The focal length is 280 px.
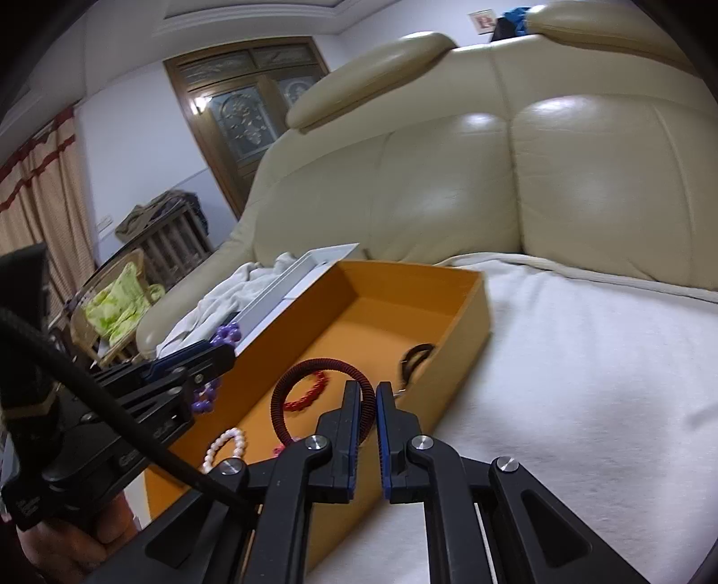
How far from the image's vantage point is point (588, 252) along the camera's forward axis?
239mm

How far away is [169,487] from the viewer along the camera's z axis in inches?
8.26

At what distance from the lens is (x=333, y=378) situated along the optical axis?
275 mm

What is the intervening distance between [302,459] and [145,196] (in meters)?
2.72

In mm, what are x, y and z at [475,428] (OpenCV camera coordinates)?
(81, 81, 177)

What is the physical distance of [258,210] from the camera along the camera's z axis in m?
0.82

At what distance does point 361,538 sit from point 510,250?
1.246 feet

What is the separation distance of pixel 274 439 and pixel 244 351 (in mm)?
100

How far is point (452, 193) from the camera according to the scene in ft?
1.18

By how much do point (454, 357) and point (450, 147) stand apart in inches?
13.65

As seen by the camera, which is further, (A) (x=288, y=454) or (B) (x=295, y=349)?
(B) (x=295, y=349)

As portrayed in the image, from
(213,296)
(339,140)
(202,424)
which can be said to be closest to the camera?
(202,424)

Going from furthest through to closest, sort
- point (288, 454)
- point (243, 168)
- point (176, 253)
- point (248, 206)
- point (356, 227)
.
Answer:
1. point (243, 168)
2. point (176, 253)
3. point (248, 206)
4. point (356, 227)
5. point (288, 454)

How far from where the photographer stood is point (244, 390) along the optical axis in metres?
0.29

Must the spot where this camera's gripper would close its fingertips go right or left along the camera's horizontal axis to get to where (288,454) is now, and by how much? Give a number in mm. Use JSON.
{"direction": "left", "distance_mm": 23}

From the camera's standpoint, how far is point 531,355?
20.2cm

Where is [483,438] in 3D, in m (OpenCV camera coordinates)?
(0.084, 0.085, 0.168)

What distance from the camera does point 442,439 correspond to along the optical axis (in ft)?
0.60

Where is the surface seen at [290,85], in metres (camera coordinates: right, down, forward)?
(-0.934, -2.929, 2.476)

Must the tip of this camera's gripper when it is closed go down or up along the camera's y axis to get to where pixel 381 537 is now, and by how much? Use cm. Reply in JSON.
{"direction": "down", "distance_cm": 11.0}

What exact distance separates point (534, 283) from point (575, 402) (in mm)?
165

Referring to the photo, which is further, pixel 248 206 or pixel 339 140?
pixel 248 206

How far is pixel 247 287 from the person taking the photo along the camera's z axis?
65.1 cm

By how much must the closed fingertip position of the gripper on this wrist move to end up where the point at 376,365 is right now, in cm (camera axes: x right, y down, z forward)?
(1.1, 1.0, 13.6)

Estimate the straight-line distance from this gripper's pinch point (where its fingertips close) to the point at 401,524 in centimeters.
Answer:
10.4

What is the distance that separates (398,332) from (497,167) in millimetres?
281

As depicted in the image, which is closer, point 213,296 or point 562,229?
point 562,229
